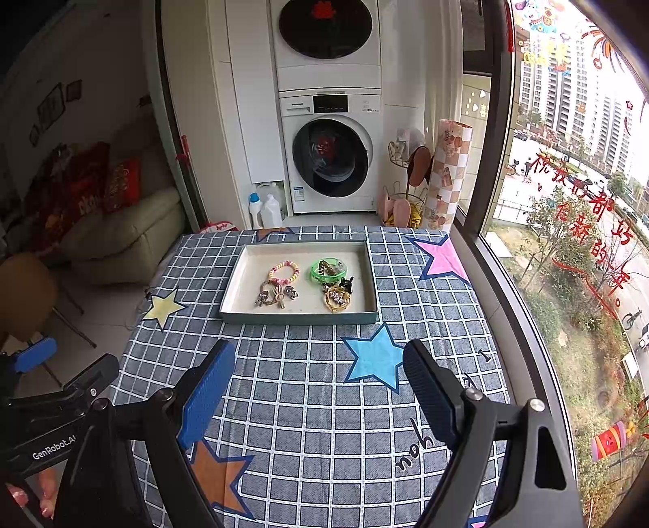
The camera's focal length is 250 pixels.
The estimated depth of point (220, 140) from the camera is 1.077 meters.
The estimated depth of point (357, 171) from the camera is 1.292 meters.
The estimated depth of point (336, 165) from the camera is 1.374 meters.
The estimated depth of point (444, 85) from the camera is 0.900 meters.
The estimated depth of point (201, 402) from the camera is 0.077 meters.
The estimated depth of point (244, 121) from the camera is 1.279 meters.
